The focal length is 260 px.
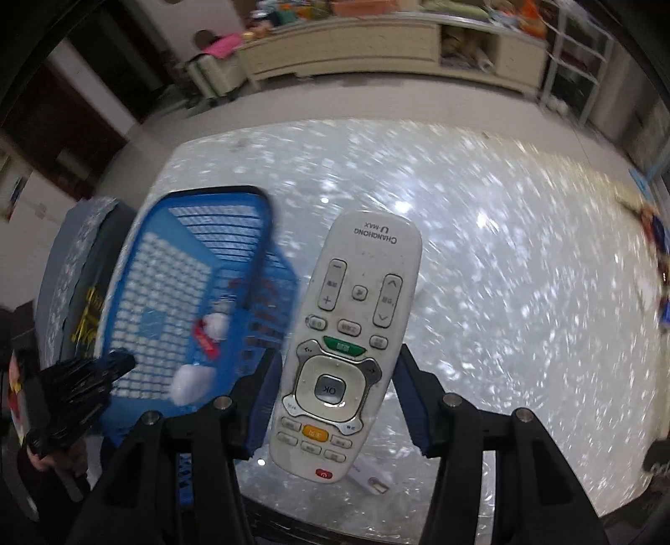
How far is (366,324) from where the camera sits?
88 millimetres

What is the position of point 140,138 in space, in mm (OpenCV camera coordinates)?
(-2151, -1607, 1845)

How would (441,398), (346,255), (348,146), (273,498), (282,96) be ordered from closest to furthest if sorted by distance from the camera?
(441,398), (346,255), (273,498), (348,146), (282,96)

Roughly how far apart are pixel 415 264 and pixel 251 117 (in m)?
1.627

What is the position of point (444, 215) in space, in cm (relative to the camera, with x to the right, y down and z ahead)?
(11.8, -7.7, 26.0)

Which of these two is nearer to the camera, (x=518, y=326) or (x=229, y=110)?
(x=518, y=326)

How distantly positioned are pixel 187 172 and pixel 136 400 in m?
0.411

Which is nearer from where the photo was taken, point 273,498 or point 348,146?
point 273,498

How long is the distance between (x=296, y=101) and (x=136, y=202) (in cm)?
129.2

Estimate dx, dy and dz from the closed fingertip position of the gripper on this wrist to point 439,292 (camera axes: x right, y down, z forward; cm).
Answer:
(9.7, -3.0, 10.6)

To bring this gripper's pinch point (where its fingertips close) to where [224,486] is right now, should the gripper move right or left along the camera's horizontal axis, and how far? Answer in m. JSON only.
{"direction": "left", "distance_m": 0.025}

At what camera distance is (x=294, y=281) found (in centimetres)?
27.2

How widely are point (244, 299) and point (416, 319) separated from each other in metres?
0.153

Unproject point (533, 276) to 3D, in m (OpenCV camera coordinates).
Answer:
(0.209, -0.010, 0.215)

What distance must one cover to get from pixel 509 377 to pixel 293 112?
4.788 feet

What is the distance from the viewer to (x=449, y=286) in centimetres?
23.5

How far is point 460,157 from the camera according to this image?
0.281m

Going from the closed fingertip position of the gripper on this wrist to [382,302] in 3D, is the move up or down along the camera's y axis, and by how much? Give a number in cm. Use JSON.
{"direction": "up", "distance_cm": 3.1}

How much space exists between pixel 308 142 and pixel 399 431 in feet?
1.284

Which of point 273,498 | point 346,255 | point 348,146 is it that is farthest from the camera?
point 348,146

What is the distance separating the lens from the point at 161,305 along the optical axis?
27.1 cm

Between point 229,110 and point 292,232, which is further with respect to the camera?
point 229,110

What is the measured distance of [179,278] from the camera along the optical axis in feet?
0.958

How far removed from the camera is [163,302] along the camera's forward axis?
0.900 ft

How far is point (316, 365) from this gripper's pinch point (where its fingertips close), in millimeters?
40

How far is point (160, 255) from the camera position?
0.262m

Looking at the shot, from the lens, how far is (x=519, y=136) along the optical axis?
2.643 feet
